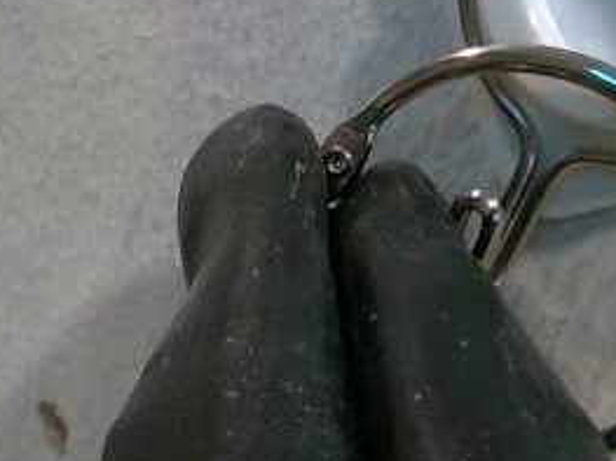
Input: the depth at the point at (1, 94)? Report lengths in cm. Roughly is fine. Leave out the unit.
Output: 15
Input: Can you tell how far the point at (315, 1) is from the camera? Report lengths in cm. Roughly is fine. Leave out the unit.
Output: 12
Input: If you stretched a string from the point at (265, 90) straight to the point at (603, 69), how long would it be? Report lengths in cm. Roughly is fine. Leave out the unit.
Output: 5
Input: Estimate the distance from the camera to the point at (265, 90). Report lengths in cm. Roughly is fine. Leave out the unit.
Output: 12
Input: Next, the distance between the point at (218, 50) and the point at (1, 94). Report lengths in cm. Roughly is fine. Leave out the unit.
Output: 5
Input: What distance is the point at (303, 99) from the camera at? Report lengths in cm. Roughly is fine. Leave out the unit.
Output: 12
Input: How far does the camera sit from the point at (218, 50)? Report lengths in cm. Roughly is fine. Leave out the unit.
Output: 13
